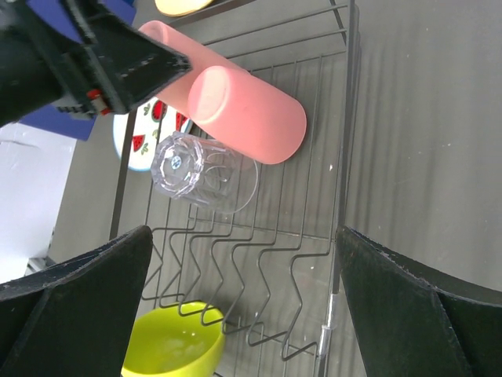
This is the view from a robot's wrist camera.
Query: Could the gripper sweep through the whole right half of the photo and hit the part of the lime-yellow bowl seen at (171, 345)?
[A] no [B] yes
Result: [A] no
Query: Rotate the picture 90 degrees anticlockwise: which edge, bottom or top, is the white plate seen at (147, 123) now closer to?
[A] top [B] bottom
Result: [B] bottom
